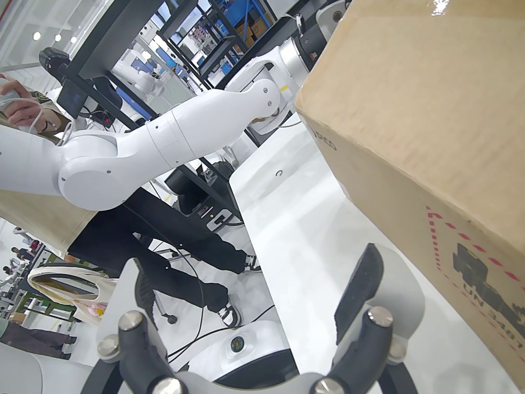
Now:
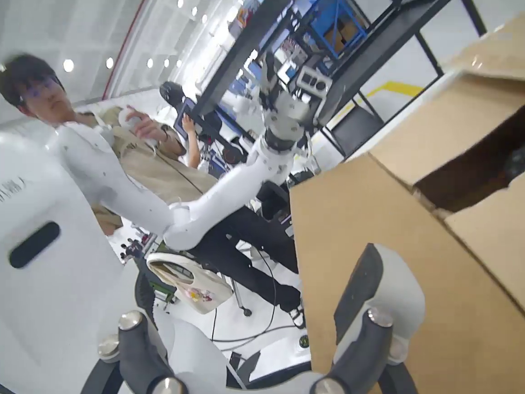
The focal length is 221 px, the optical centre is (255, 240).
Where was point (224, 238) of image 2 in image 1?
[132, 237]
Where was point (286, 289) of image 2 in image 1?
[213, 287]
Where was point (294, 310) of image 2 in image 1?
[223, 309]
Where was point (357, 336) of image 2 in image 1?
on the gripper
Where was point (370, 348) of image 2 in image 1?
on the gripper
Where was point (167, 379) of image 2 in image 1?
on the gripper
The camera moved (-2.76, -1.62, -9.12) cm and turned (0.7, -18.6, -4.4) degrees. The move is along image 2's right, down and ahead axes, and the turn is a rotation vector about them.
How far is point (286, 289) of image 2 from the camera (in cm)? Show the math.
In image 1: (213, 287)
Lens distortion: small
With the camera's turn undone = (213, 287) rotated by (-0.7, 18.6, 4.4) degrees = (282, 289)
Parallax in x = 282 - 286 = -4 px, too small to triangulate
Estimated depth: about 121.0 cm
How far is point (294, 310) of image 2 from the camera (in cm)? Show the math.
In image 1: (223, 309)
Lens distortion: small
With the camera's turn undone = (223, 309) rotated by (-0.7, 18.6, 4.4) degrees = (290, 312)
Parallax in x = 290 - 294 = -4 px, too small to triangulate
Estimated depth: about 121.8 cm
